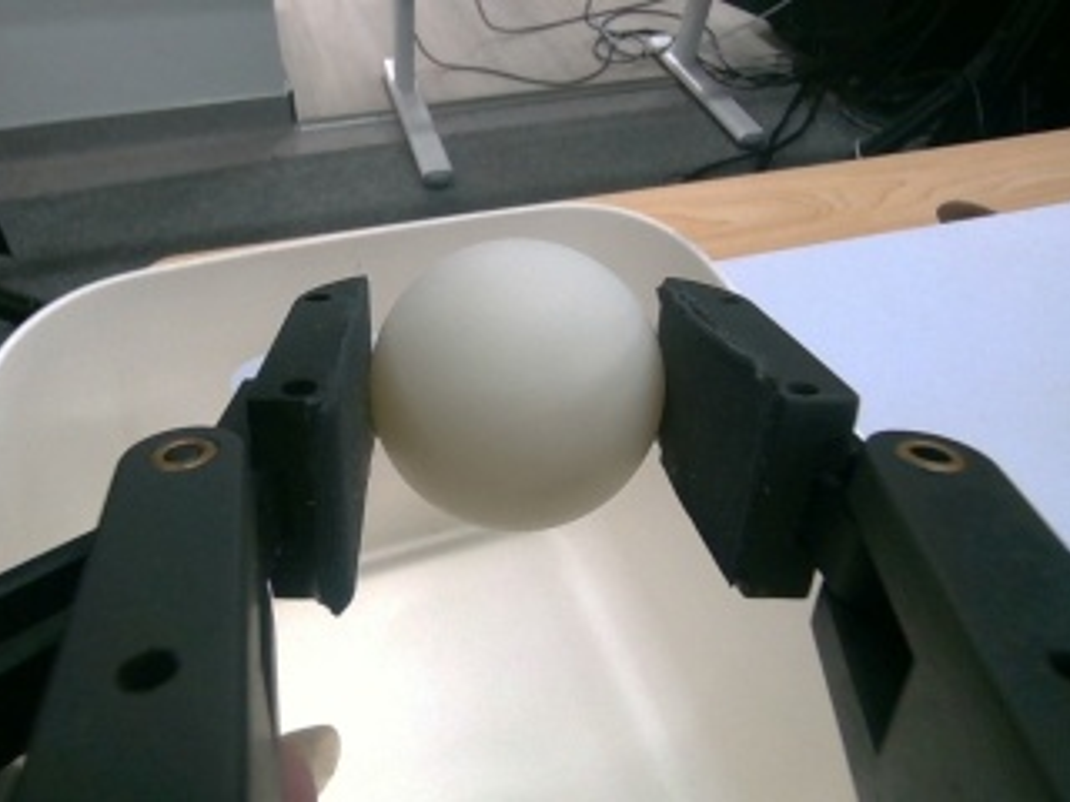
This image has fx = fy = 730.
What's the z-distance of the white bin from the camera? Give it in cm.
I'd estimate 18.9 centimeters.
How wide does the cream ball measure? Give it in cm.
I'd say 4.3 centimeters.
So how far away from us is the cream ball in this picture? Give it in cm.
It's 10.4 centimeters away.
